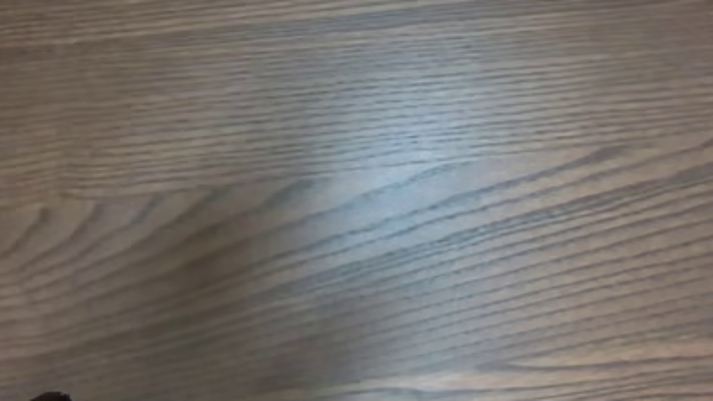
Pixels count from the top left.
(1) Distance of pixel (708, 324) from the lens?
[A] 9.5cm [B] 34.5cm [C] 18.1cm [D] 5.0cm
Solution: [B]
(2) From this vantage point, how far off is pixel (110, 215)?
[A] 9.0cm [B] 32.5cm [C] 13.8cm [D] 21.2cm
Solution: [B]
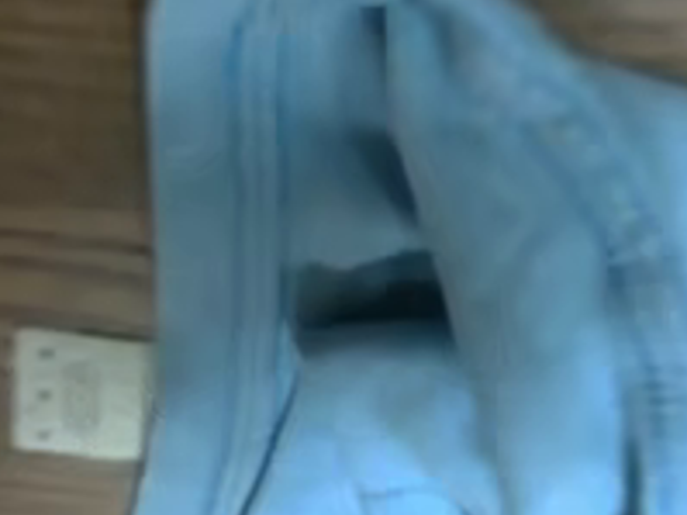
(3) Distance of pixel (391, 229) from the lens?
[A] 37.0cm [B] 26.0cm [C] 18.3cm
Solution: [C]
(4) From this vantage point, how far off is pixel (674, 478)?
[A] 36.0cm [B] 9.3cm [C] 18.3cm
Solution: [C]
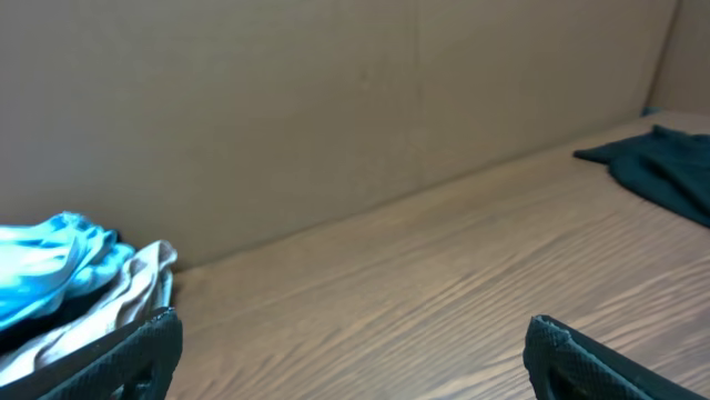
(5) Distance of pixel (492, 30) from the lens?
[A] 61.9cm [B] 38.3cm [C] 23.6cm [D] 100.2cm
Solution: [A]
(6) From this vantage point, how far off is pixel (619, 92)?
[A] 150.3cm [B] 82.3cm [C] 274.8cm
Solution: [B]
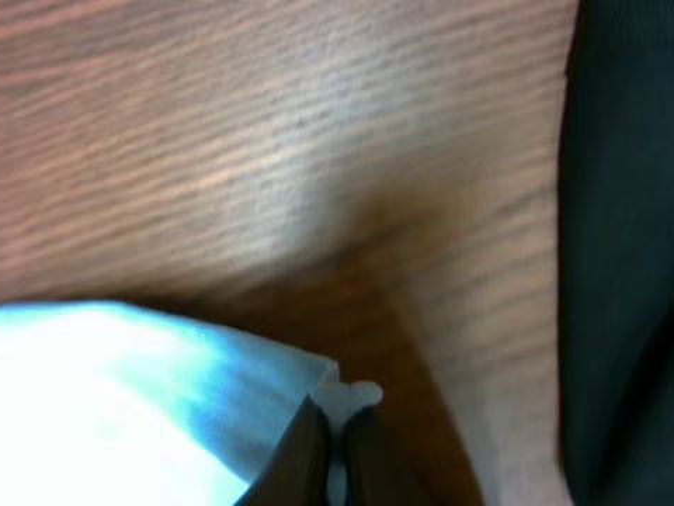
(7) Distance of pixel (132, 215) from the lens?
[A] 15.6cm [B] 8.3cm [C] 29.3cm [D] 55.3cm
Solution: [A]
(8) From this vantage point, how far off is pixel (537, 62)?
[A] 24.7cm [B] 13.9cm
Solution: [B]
